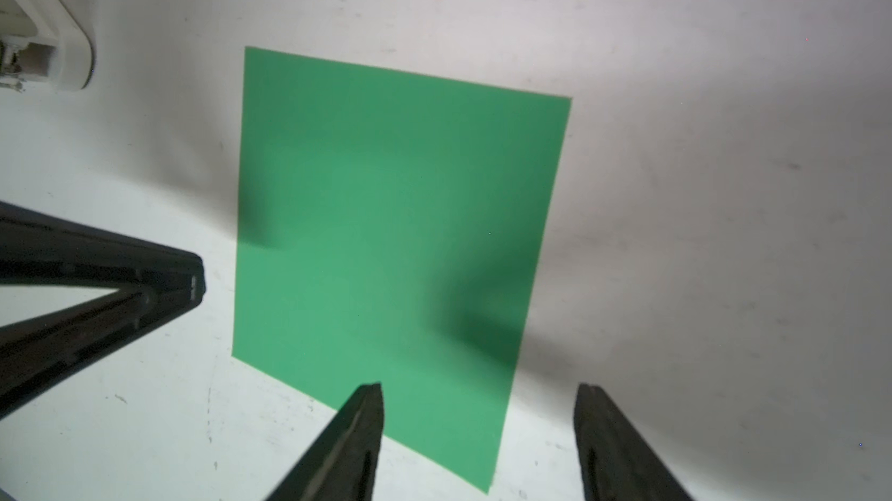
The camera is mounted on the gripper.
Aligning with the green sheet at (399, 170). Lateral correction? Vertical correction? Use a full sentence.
Relative to where the gripper currently aims, the green sheet lies 0.9 inches left and 1.8 inches up.
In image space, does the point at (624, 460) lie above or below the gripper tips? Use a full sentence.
In the image, the point at (624, 460) is below the gripper tips.
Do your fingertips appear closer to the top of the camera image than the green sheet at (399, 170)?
No.
